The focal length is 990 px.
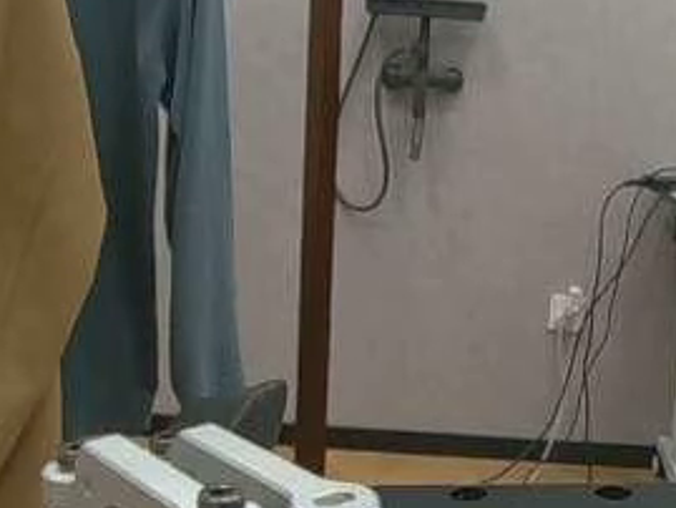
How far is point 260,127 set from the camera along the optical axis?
239.9 centimetres

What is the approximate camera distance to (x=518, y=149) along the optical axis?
91.81 inches

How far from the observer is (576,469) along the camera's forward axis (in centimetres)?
240.2

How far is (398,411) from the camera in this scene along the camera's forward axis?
249.8cm

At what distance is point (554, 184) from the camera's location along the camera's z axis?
7.670 ft

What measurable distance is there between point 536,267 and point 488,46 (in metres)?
0.546

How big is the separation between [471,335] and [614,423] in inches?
16.44

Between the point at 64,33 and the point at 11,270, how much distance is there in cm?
22.3

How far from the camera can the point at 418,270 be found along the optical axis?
7.942ft

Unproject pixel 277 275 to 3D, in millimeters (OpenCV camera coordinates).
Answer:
(-139, 49, 2467)

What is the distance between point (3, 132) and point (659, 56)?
1720 millimetres

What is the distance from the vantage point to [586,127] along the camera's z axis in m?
2.300

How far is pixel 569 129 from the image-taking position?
90.82 inches

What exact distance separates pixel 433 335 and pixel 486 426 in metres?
0.265

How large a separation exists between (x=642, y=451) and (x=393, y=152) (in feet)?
3.159

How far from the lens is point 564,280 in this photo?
238.0cm

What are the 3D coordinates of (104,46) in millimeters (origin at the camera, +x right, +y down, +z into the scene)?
(-258, -234, 1137)

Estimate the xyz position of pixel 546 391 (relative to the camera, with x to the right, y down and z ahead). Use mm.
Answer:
(519, 338, 2441)
